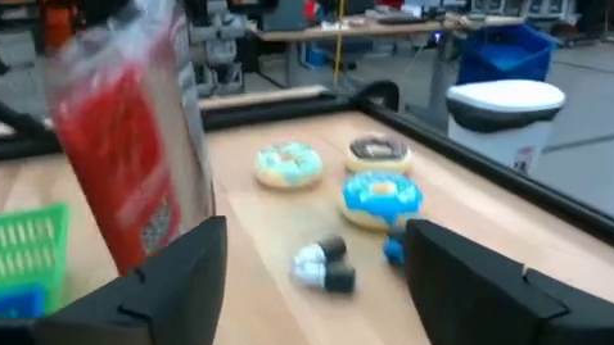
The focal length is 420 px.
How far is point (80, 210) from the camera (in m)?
0.453
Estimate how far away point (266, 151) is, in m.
0.515
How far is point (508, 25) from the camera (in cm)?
270.0
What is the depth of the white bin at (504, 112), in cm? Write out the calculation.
Real span ≈ 41.9 cm
Edges: (450, 90), (548, 134)
Apparent span = √((548 − 450)² + (134 − 90)²) = 107 px
Depth = focal length × real span ÷ apparent span = 420 × 41.9 ÷ 107 = 164.5 cm
